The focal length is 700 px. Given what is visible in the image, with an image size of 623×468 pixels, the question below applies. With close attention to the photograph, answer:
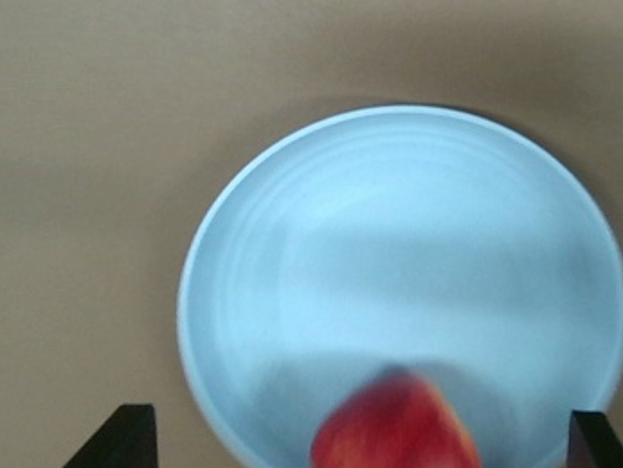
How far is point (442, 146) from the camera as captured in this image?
0.297 metres

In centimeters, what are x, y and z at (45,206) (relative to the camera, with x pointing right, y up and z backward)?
(-12.2, 1.4, -34.2)

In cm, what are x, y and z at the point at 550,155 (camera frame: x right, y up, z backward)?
(10.8, 3.5, -30.5)

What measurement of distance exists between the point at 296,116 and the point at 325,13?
0.047 m

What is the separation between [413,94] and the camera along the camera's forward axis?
0.999 feet

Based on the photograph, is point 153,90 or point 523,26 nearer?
point 523,26

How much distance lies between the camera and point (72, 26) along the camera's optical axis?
0.315 meters

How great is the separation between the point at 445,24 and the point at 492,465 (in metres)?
0.210

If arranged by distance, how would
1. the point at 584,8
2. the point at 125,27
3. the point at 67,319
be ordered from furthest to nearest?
1. the point at 67,319
2. the point at 125,27
3. the point at 584,8

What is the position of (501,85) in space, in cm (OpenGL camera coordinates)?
(8.4, 6.6, -29.9)

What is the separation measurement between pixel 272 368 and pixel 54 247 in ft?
0.385

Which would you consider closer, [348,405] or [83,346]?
[348,405]

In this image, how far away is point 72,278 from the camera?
0.352 meters

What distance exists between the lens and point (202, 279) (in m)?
0.321

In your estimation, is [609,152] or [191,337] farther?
[191,337]

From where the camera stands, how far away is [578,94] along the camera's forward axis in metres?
0.295

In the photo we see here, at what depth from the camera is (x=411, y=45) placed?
29.8 cm

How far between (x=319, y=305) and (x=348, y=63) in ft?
0.369

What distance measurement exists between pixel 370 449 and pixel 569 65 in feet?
0.606

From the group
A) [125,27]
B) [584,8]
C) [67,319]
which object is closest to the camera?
[584,8]

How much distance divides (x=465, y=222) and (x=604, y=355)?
89 millimetres

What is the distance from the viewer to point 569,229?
0.983 feet

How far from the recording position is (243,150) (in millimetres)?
322
